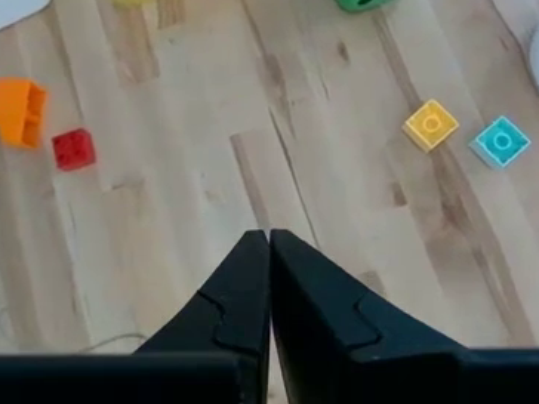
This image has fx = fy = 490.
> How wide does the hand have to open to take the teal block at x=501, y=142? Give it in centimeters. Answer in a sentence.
A gripper closing on the teal block at x=501, y=142 needs an opening of about 3.9 cm.
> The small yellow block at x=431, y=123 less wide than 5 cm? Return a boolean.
true
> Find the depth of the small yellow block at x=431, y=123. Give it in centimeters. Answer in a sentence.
The small yellow block at x=431, y=123 appears at a camera distance of 41.2 cm.
